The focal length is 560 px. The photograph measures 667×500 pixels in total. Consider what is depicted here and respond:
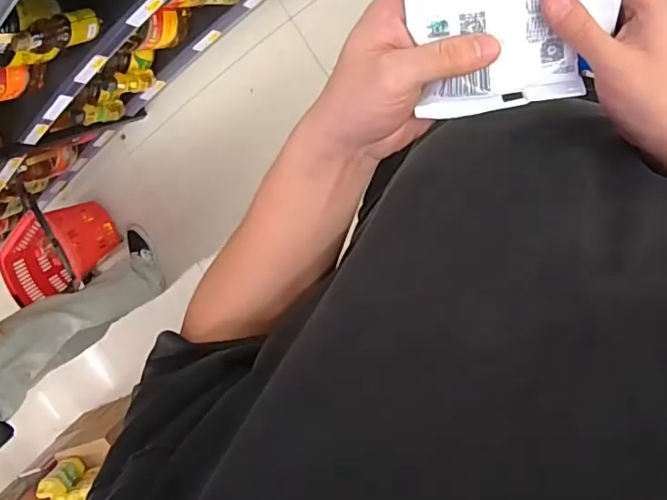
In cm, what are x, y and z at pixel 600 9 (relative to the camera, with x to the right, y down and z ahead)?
(15.9, -14.4, 28.8)

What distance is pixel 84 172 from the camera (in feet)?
6.418

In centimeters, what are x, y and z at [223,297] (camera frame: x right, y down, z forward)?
(-8.0, 3.5, 40.1)

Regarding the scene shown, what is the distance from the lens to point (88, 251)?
6.333ft

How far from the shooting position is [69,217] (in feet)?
6.316

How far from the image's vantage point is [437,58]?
28.3 cm

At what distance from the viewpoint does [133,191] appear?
6.482 ft

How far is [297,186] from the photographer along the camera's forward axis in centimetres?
36.2

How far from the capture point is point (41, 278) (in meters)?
2.010

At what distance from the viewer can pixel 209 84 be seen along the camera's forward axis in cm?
169.9

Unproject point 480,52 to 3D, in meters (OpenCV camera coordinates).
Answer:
(0.079, -0.107, 0.285)

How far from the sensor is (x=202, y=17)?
1.500 metres
